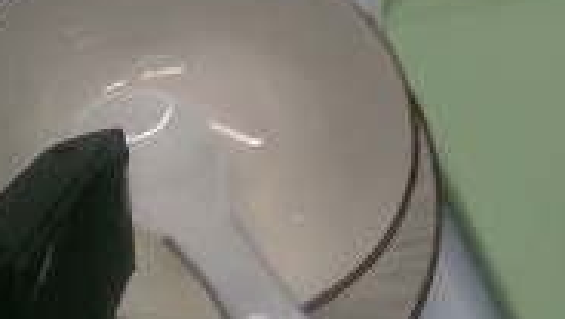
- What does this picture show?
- A dark gripper finger reaches over a pale, brown-rimmed bowl with a white spoon in it, next to a flat light green object.
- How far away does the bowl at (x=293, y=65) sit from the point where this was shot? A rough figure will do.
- 8 inches
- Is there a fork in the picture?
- No, there is no fork in view.
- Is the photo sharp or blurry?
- The photo is rather blurry, with soft edges and little fine detail.
